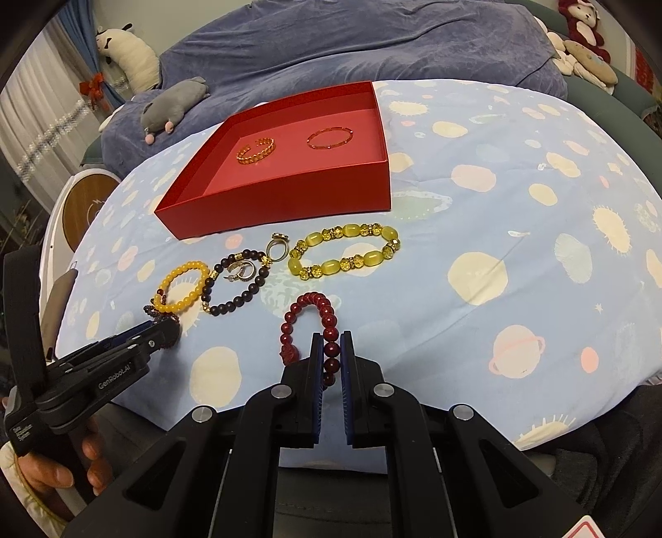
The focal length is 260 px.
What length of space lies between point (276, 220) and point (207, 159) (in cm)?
18.8

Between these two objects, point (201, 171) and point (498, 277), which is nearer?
point (498, 277)

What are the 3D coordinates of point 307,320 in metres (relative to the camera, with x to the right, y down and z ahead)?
(-0.017, 0.029, 0.175)

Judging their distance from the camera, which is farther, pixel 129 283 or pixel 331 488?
pixel 129 283

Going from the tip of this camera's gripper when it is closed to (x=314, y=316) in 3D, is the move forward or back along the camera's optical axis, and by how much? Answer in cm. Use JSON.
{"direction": "forward", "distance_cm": 4.6}

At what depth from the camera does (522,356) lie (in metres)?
0.122

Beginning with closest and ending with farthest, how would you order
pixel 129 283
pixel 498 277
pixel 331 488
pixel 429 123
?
pixel 331 488 → pixel 498 277 → pixel 129 283 → pixel 429 123

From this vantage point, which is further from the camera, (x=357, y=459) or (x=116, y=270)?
(x=116, y=270)

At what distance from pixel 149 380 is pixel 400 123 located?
0.410 m

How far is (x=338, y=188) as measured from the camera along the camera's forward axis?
19.3cm

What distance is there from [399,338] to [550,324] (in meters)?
0.109

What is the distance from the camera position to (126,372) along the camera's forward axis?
11.9 cm

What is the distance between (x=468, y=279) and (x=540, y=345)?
0.232ft

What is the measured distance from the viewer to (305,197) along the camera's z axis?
0.203 metres

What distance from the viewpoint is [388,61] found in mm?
676

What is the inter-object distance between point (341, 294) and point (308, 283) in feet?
0.092

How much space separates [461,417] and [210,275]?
0.720 feet

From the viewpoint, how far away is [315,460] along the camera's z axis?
124mm

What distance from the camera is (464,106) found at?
0.297m

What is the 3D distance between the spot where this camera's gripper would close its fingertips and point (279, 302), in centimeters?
7.4

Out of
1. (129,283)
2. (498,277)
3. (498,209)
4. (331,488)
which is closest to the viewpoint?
(331,488)

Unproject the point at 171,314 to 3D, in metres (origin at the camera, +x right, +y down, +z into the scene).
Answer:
(-0.149, 0.034, 0.203)

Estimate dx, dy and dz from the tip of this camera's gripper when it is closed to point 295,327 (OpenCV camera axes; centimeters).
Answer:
(-2.7, -0.2, 4.4)

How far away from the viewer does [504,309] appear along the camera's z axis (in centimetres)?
14.1

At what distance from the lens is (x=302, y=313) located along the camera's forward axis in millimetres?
179

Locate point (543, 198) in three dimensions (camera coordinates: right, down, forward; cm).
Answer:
(20.6, -7.9, 17.8)

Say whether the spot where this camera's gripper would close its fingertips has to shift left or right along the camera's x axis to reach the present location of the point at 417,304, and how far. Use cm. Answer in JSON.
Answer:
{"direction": "right", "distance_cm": 5.4}
